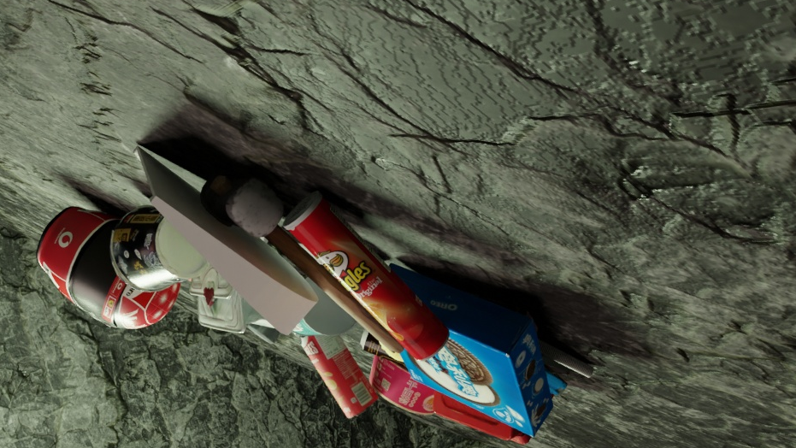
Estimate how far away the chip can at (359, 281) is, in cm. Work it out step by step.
Edges: (296, 205), (440, 349)
True size across the line of sight ≈ 21.7 cm
Size in pixels = √((440 − 296)² + (349 − 205)²) = 204 px
Focal length ≈ 780 px
Distance from the camera = focal length × true size ÷ size in pixels = 780 × 21.7 ÷ 204 = 83.0 cm
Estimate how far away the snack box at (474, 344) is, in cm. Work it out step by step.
Edges: (390, 266), (534, 436)
True size across the line of sight ≈ 28.1 cm
Size in pixels = √((534 − 390)² + (436 − 266)²) = 223 px
Distance from the camera = focal length × true size ÷ size in pixels = 780 × 28.1 ÷ 223 = 98.3 cm
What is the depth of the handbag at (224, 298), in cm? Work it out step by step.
Edges: (209, 266), (273, 329)
True size across the line of sight ≈ 14.1 cm
Size in pixels = √((273 − 209)² + (329 − 266)²) = 90 px
Distance from the camera = focal length × true size ÷ size in pixels = 780 × 14.1 ÷ 90 = 122.2 cm
